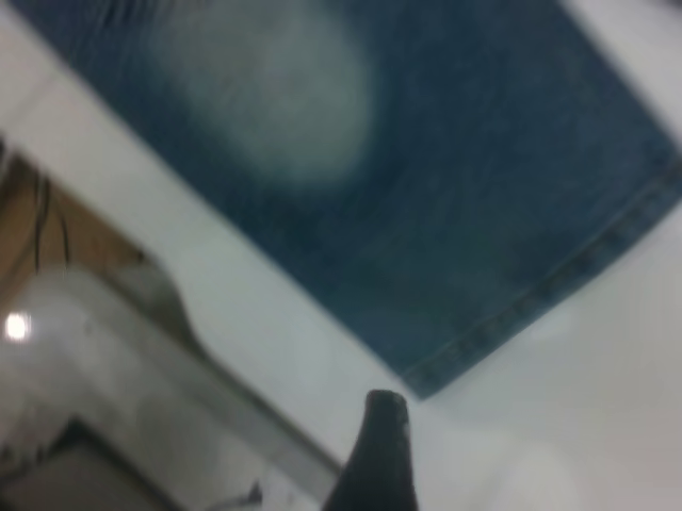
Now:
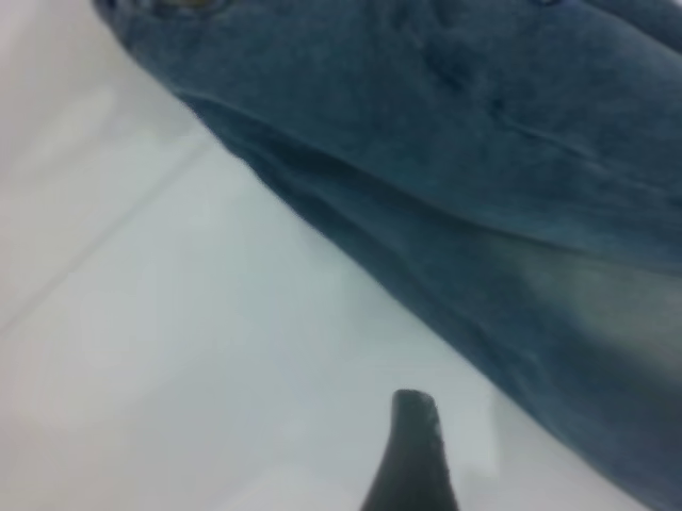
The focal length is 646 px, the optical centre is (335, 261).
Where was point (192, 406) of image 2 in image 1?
out of view
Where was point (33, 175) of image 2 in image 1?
out of view
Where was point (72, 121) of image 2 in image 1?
out of view
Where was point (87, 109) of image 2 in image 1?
out of view
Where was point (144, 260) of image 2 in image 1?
out of view
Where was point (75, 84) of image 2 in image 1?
out of view
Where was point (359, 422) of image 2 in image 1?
out of view
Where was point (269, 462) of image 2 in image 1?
out of view
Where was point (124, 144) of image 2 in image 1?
out of view
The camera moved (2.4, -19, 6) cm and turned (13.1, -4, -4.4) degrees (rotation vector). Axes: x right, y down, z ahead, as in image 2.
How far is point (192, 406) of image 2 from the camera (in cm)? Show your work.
In image 1: out of view, so can't triangulate
Depth ≈ 35.6 cm
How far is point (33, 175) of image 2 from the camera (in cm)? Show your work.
In image 1: out of view, so can't triangulate
Depth ≈ 40.6 cm
